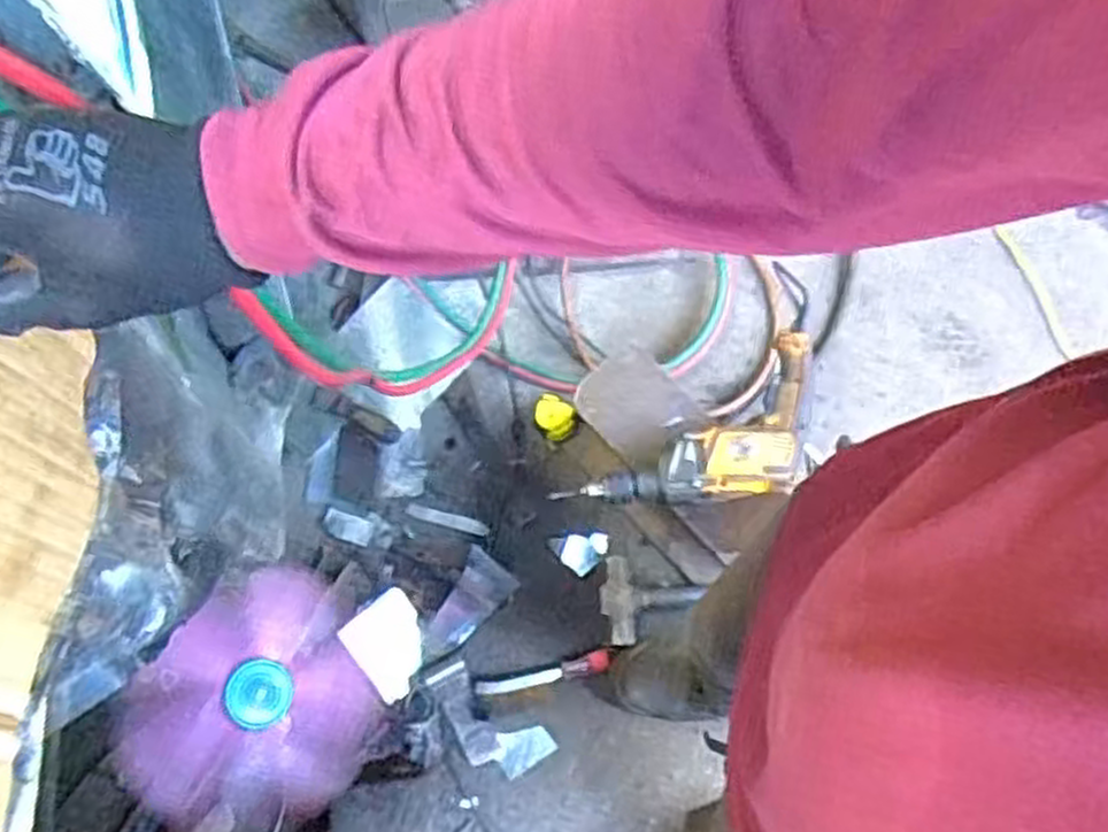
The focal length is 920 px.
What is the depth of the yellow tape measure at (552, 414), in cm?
142.6
